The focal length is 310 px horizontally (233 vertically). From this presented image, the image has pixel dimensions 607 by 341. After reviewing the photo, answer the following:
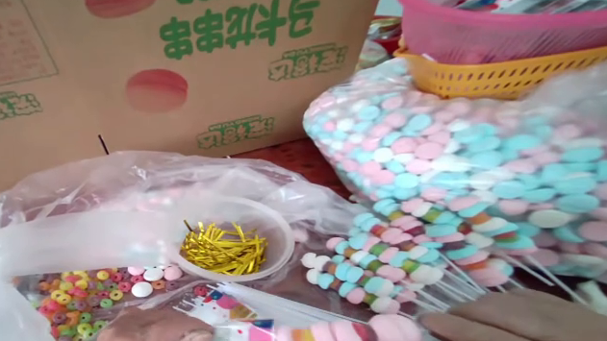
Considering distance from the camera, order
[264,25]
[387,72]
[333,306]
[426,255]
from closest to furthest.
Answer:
[333,306]
[426,255]
[264,25]
[387,72]

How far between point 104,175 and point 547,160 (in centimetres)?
50.6

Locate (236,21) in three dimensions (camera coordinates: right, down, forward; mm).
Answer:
(-97, -264, 470)

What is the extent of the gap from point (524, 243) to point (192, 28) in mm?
516

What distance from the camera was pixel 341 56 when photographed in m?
0.626

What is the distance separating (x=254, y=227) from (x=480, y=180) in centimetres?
26.5

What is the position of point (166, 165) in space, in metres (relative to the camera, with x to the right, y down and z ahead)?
(-0.184, -0.014, 0.407)

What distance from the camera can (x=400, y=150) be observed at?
48.8 centimetres

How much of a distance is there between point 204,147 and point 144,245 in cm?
29.0

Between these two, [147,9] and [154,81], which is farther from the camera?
[154,81]

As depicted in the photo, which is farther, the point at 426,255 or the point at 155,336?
the point at 426,255

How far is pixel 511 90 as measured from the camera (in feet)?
1.800

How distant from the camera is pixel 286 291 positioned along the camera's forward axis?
1.257 ft

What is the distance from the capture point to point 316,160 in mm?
684

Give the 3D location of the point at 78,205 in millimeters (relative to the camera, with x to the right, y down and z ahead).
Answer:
(-288, 53, 336)

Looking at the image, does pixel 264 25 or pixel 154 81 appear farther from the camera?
pixel 264 25

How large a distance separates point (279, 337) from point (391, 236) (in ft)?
0.911

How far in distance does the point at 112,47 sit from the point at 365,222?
1.470 ft

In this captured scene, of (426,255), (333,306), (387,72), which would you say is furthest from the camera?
(387,72)

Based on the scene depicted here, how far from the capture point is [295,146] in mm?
710

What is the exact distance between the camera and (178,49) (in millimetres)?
441

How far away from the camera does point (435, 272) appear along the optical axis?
404 millimetres

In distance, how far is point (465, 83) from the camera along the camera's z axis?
0.536 meters
